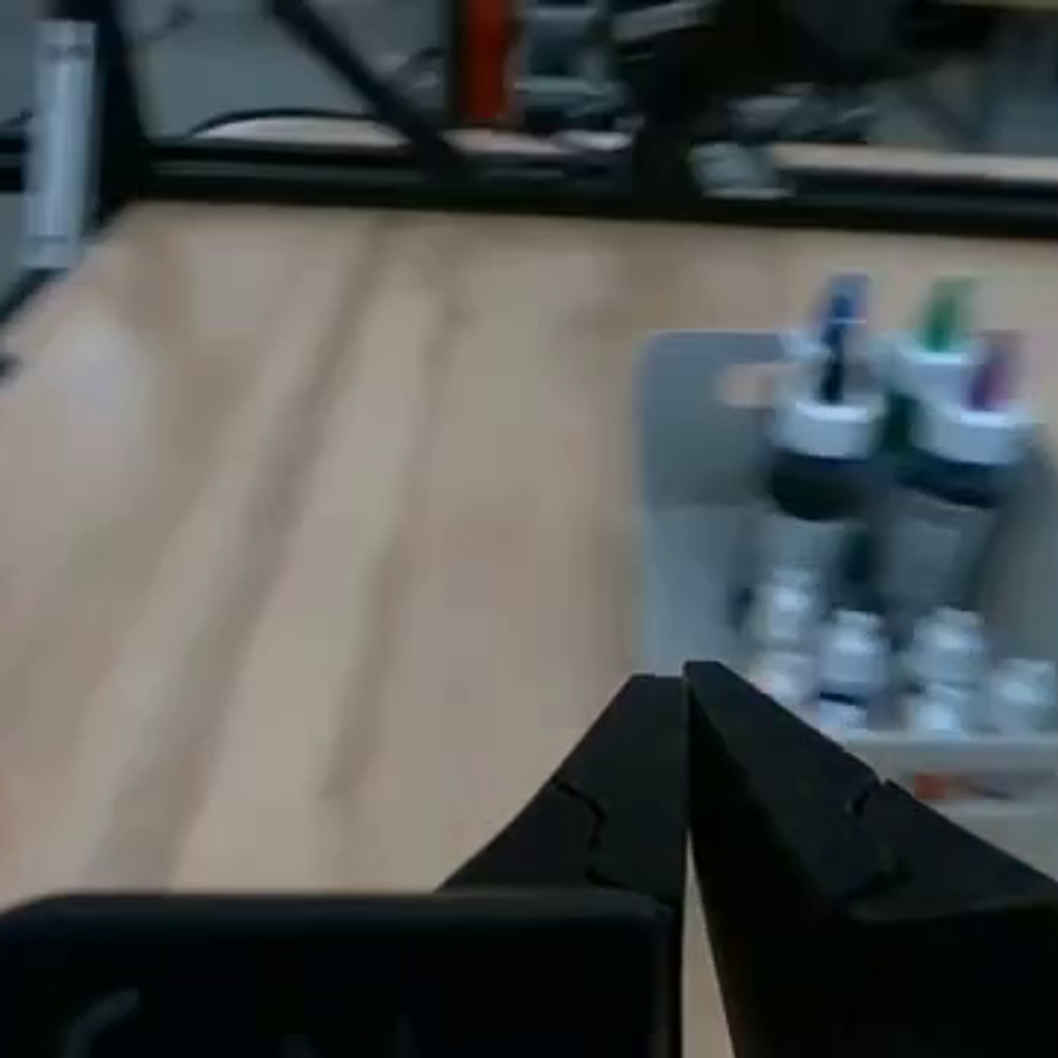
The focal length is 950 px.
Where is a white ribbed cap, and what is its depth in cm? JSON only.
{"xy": [947, 650], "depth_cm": 29.3}
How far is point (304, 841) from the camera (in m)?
0.28
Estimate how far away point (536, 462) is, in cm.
42.6
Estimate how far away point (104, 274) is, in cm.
55.5
